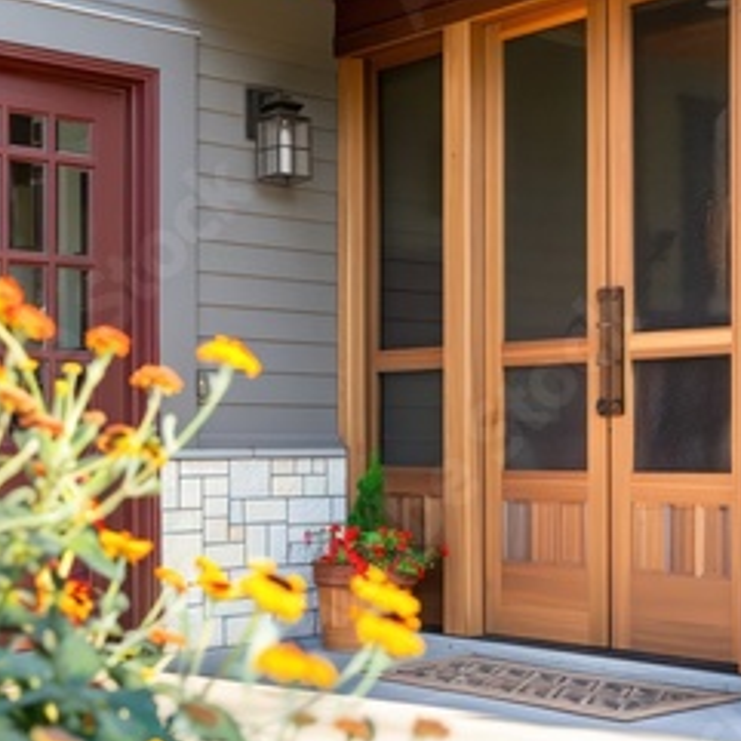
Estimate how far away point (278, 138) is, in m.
4.980
